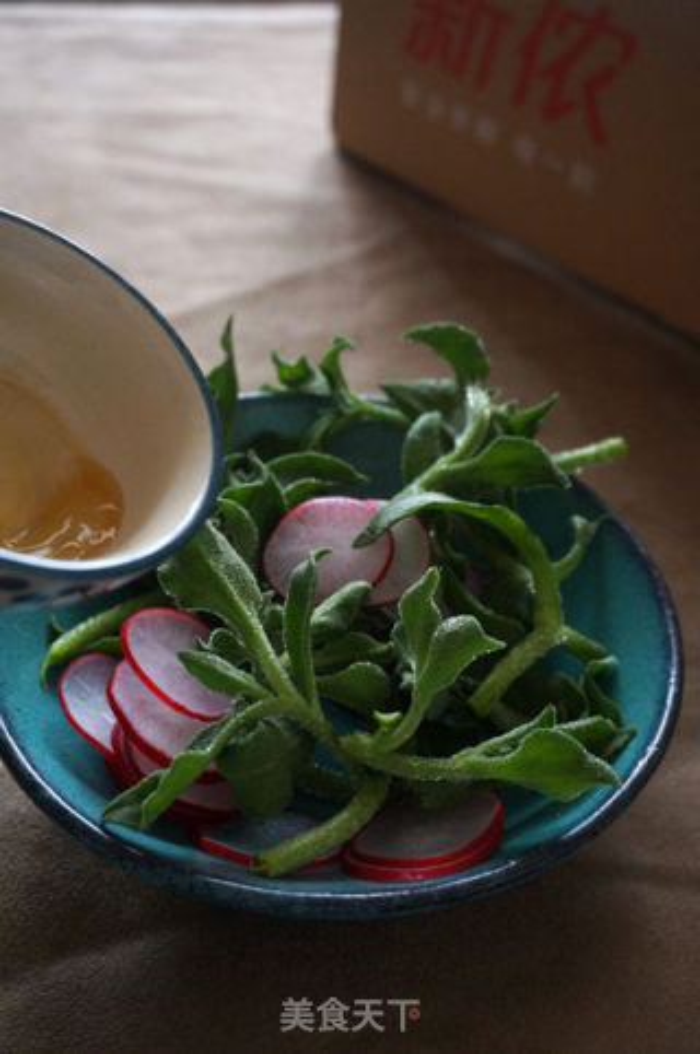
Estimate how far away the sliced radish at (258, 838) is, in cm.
38.6
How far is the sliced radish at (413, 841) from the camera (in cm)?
38.5
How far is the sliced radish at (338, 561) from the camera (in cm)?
44.7
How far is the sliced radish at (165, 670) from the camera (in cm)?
41.0
